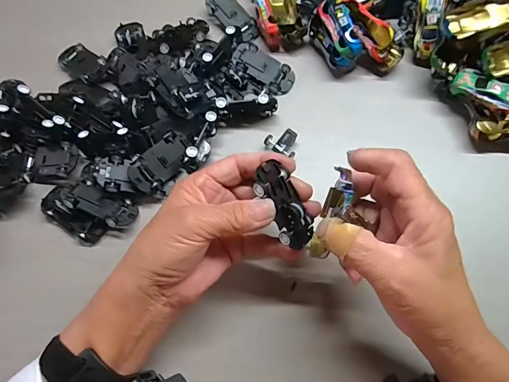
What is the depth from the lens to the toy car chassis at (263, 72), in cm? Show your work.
Edge pixels: (233, 53), (292, 87)
Real span across the view: about 6.8 cm
Span in the image = sqrt((292 - 233)^2 + (87 - 53)^2) = 68 px
Focal length: about 360 px
Depth = focal length * real span / span in the image = 360 * 6.8 / 68 = 36.0 cm
